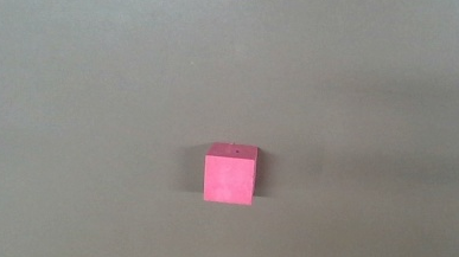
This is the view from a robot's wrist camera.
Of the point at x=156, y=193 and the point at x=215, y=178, the point at x=156, y=193 is lower.
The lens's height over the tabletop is 589mm.
